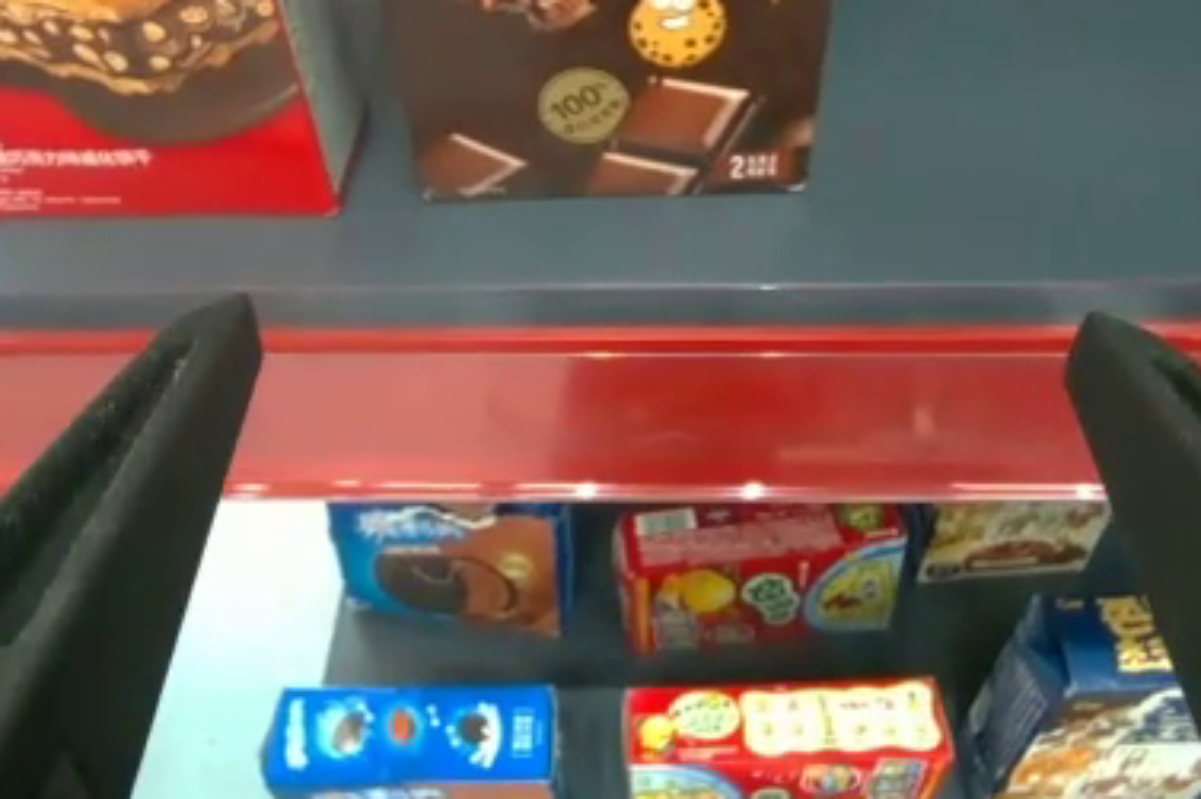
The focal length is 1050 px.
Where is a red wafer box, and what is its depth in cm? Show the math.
Location: (782, 756)
Opposite edges: (629, 761), (951, 751)
Span in the image = √((951 − 629)² + (761 − 751)²) = 322 px
Physical span ≈ 13.8 cm
Distance from the camera = focal length × physical span ÷ span in the image = 1050 × 13.8 ÷ 322 = 45.0 cm
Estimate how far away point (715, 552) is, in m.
0.502
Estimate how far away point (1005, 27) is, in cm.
26.5
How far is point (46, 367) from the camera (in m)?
0.208
